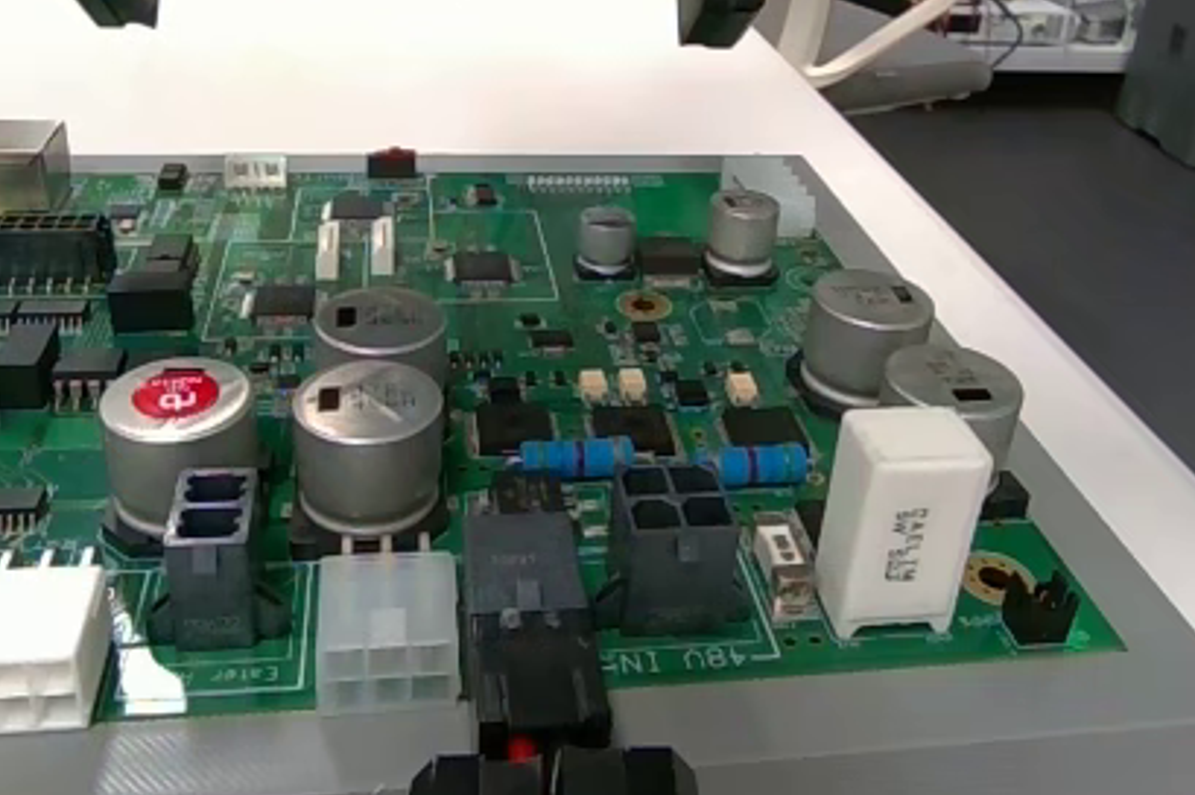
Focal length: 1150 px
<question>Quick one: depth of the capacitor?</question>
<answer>13.3 centimetres, roughly.</answer>
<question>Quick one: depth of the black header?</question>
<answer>12.2 centimetres, roughly.</answer>
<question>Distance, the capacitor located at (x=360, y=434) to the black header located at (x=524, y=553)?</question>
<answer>My estimate is 2.5 centimetres.</answer>
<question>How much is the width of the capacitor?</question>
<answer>Probably around 1.7 centimetres.</answer>
